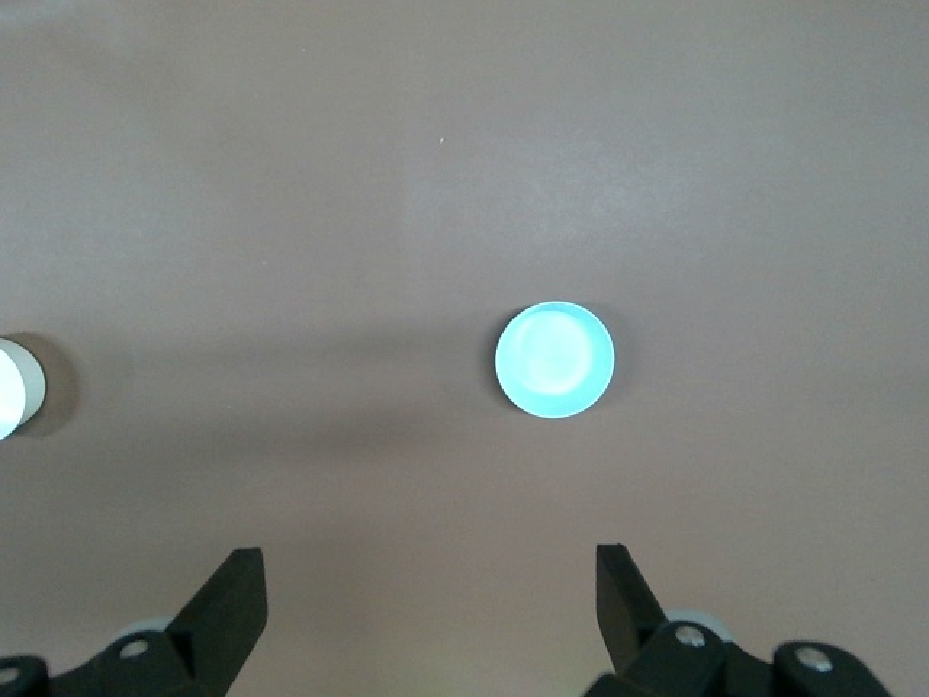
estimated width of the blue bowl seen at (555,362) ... 12.5 cm
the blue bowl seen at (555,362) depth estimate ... 60.6 cm
